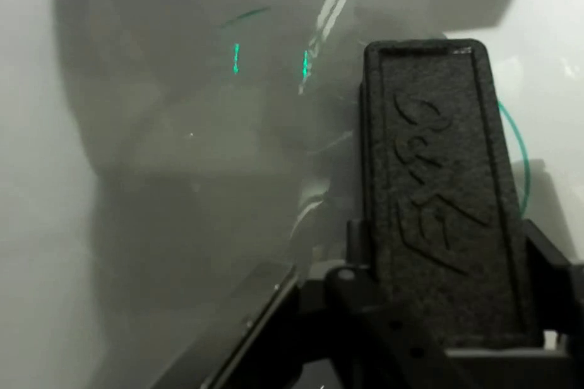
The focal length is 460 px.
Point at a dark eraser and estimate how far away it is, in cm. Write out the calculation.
Pixel: (442, 207)
Opposite edges: (365, 210), (513, 183)
Size in the image = sqrt((513 - 365)**2 + (210 - 183)**2) = 150 px
Actual size ~ 4.8 cm
Depth = focal length * actual size / size in the image = 460 * 4.8 / 150 = 14.7 cm
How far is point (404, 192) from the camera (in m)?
0.149
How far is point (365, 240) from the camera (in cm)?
14.6
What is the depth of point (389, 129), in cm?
16.0
